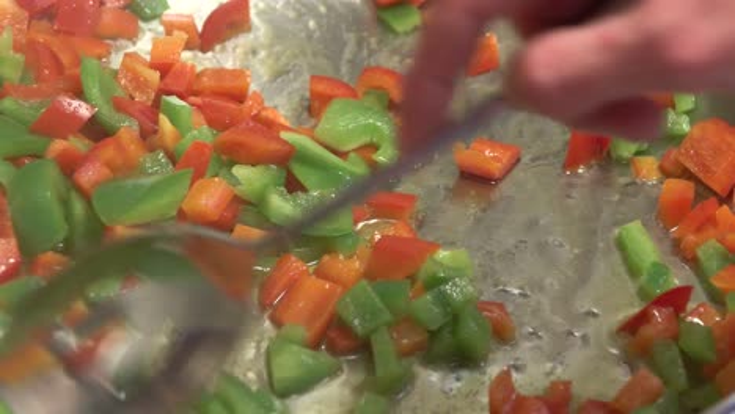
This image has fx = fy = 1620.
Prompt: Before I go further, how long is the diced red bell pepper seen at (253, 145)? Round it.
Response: 2 cm

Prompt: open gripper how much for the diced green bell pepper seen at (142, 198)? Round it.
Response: 1 cm

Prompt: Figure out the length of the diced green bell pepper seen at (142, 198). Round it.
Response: 2 cm

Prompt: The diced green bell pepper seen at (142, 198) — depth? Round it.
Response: 37 cm

